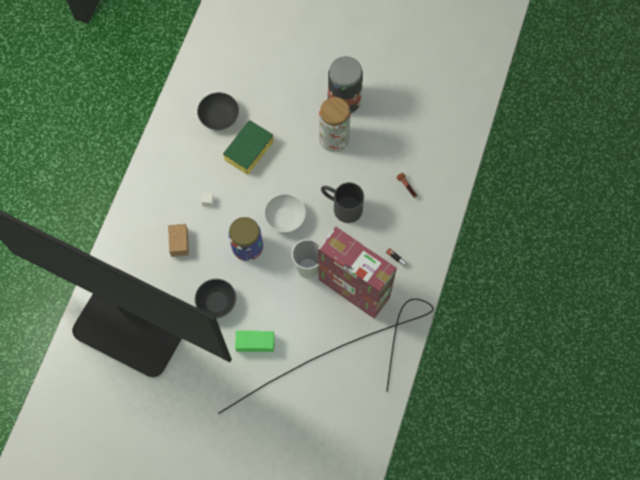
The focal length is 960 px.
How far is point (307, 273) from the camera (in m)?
2.030
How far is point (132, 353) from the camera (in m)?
2.015
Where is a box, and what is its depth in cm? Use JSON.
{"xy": [355, 272], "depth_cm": 187.1}
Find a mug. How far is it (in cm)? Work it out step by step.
Location: (346, 201)
Opposite edges: (342, 183), (342, 221)
Size in the image = 221 - 183 = 38 px
Physical size ≈ 8.3 cm
Depth = focal length * physical size / size in the image = 960 * 8.3 / 38 = 209.7 cm
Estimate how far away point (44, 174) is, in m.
3.036
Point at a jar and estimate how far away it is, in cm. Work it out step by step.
Location: (334, 124)
Opposite edges: (319, 124), (349, 124)
Size in the image = 349 - 319 = 30 px
Physical size ≈ 6.5 cm
Depth = focal length * physical size / size in the image = 960 * 6.5 / 30 = 208.0 cm
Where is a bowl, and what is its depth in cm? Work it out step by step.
Location: (218, 111)
Opposite edges: (197, 111), (238, 111)
Size in the image = 238 - 197 = 41 px
Physical size ≈ 9.4 cm
Depth = focal length * physical size / size in the image = 960 * 9.4 / 41 = 220.1 cm
